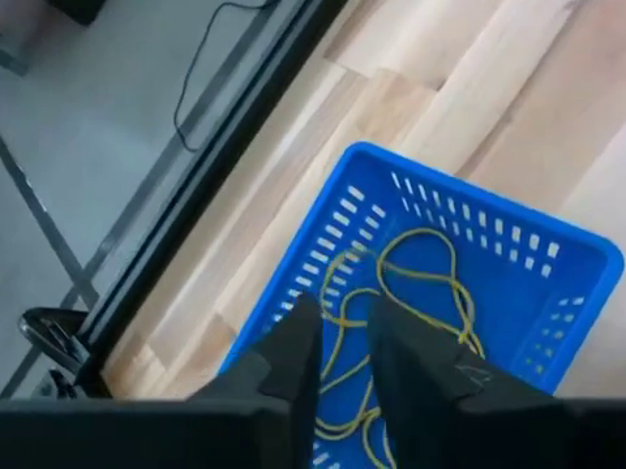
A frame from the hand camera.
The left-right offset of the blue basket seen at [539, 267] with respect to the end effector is 3.5 inches to the right.
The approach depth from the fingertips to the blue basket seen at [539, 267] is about 2.6 inches.
